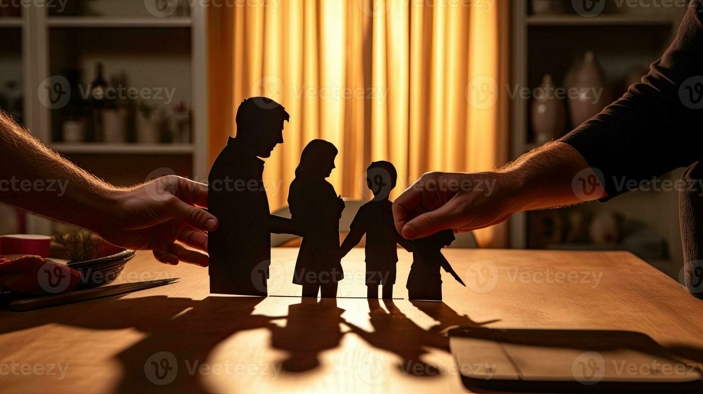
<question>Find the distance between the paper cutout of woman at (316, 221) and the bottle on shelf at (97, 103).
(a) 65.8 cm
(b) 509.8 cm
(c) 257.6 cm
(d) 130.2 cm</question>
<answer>(d)</answer>
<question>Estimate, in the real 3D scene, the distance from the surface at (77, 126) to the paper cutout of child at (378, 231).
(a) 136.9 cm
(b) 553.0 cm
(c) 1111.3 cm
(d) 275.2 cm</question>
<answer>(a)</answer>
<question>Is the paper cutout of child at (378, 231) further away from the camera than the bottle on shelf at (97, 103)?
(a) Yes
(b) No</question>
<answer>(b)</answer>
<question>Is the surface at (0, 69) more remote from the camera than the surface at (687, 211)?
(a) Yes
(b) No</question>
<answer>(a)</answer>
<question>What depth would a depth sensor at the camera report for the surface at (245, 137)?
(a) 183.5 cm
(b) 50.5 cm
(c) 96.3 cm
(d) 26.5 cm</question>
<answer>(c)</answer>
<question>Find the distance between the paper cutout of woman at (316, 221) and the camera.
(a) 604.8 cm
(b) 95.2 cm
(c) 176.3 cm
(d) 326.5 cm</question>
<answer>(b)</answer>
